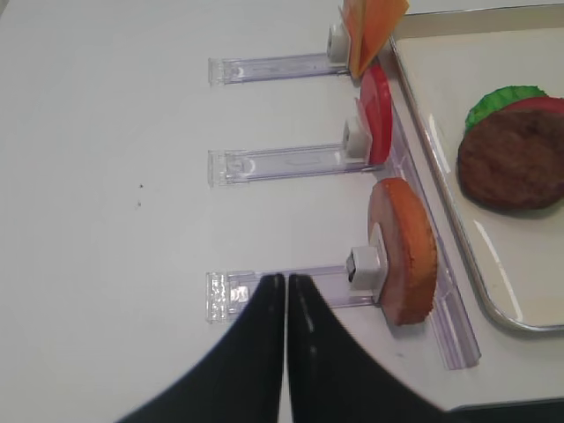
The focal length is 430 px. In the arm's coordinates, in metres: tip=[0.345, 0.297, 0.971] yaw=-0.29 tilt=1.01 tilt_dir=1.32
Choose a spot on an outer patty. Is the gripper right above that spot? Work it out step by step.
Outer patty: at (512, 153)
Spot straight below the gripper: (305, 412)
Gap right in the image ≈ 0.163 m
Gap up in the image ≈ 0.163 m
Image right, in the arm's axes = (cos(yaw), sin(yaw)) = (cos(-0.29), sin(-0.29)) = (0.958, -0.286)
Image up, in the arm's axes = (-sin(yaw), cos(yaw)) = (0.286, 0.958)
Move = gap right × image right + gap up × image up = 0.163 × (0.958, -0.286) + 0.163 × (0.286, 0.958) = (0.203, 0.110) m
Target = tip + move = (0.345, 0.297) + (0.203, 0.110) = (0.548, 0.407) m
Length of the move = √(0.203² + 0.110²) = 0.231 m
Lined up (within 0.02 m)? 0.231 ≥ 0.02, so no
